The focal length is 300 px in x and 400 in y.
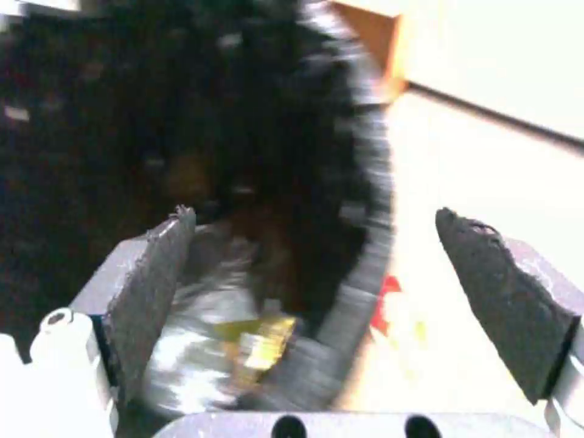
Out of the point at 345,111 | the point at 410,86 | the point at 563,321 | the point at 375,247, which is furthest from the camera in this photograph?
the point at 410,86

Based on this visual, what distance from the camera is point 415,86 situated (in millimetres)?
1344

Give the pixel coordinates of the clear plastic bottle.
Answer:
[207, 347]

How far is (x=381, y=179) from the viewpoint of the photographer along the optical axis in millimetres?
175

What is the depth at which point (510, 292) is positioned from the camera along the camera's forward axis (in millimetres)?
85

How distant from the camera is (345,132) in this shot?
0.661 feet

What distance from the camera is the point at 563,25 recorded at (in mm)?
1079

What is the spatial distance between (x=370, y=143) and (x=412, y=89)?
1.317 metres

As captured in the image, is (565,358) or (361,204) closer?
(565,358)

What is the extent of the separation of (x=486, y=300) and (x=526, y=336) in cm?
1.6

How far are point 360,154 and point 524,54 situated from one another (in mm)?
1390

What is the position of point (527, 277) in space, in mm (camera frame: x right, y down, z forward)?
(63, 12, 79)

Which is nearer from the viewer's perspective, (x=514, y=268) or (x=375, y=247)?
(x=514, y=268)

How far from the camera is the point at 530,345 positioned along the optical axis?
79 mm

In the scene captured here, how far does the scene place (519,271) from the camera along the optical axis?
8.1cm

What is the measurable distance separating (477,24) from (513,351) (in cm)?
147.5

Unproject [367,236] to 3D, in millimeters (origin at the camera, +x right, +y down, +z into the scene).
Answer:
(44, 8, 173)

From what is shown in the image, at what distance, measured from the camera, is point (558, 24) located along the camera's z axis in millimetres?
1086
